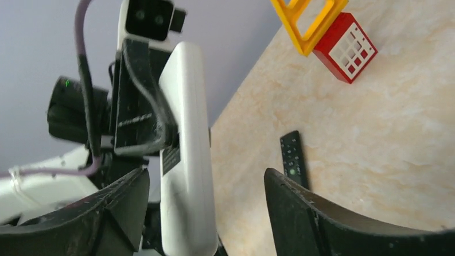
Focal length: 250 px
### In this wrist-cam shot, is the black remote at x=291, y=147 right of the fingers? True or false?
True

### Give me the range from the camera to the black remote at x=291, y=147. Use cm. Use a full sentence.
From the lens, the black remote at x=291, y=147 is about 44.0 centimeters away.

